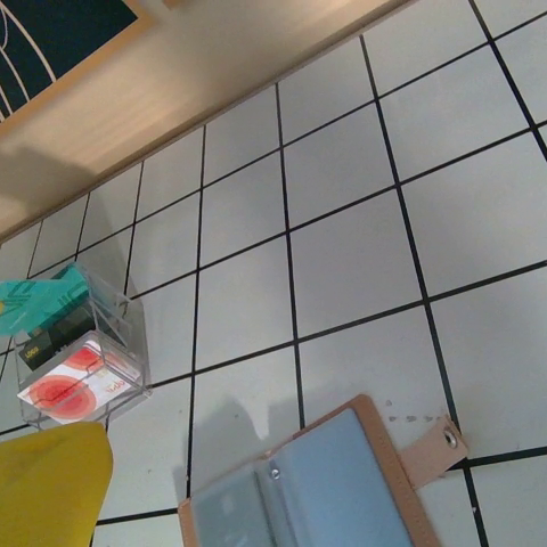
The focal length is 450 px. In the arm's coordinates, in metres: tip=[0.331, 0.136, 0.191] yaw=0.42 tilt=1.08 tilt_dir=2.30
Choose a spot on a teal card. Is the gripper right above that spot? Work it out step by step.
Teal card: at (42, 298)
Where the gripper would land: (502, 501)
Gap right in the image: about -0.318 m
Gap up in the image: about 0.162 m
Image right, in the arm's axes = (cos(yaw), sin(yaw)) = (cos(0.42), sin(0.42)) = (0.913, 0.408)
Image up, in the arm's axes = (-sin(yaw), cos(yaw)) = (-0.408, 0.913)
Move = gap right * image right + gap up * image up = -0.318 * (0.913, 0.408) + 0.162 * (-0.408, 0.913) = (-0.356, 0.018) m
New position = tip + move = (0.331, 0.136) + (-0.356, 0.018) = (-0.025, 0.154) m
Length of the move = sqrt((-0.356)^2 + 0.018^2) = 0.356 m
Lined up (within 0.02 m)? 0.356 >= 0.02, so no
